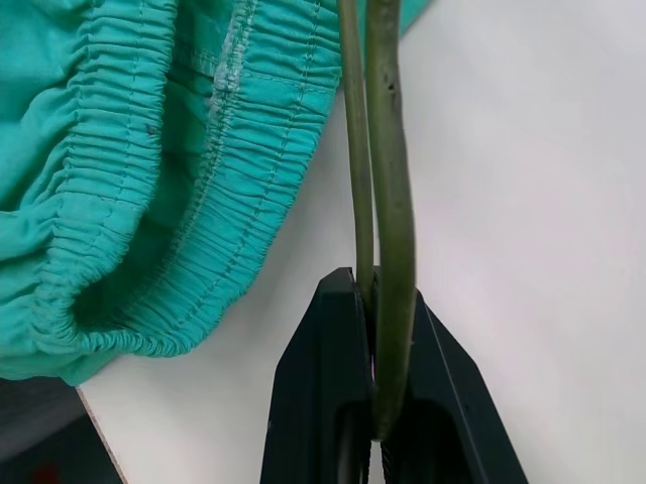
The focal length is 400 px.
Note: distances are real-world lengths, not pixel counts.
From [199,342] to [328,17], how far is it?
87 millimetres

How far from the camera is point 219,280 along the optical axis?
103 millimetres

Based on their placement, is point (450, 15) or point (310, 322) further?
point (450, 15)

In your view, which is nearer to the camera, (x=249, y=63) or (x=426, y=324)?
(x=426, y=324)

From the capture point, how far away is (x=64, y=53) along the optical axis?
0.311 ft

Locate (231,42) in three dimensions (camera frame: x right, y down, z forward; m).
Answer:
(-0.022, -0.051, 0.101)

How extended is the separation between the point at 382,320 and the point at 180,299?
6.1 centimetres

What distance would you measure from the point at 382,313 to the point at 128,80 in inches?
3.12

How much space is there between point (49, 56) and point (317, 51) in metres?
0.065

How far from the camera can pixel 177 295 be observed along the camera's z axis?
0.104 meters

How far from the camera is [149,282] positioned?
0.105 meters

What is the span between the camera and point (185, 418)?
0.112m

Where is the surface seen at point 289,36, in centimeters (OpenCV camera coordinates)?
(-0.7, -5.0, 9.7)

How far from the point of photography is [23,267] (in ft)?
0.299

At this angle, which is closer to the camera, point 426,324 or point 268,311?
point 426,324

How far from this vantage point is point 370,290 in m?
0.080

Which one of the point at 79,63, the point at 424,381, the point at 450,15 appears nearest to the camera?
the point at 424,381

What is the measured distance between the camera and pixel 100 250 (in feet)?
0.297

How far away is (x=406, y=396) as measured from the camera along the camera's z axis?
6.1 centimetres

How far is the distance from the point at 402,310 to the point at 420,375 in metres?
0.010

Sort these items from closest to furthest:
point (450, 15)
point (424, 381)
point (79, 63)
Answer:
point (424, 381) < point (79, 63) < point (450, 15)

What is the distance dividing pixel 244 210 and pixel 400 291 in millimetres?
55

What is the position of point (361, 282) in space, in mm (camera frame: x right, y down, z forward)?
(9, 8, 81)
